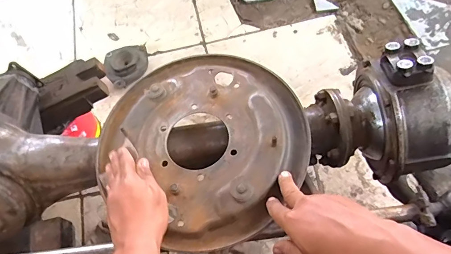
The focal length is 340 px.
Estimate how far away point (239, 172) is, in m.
0.456
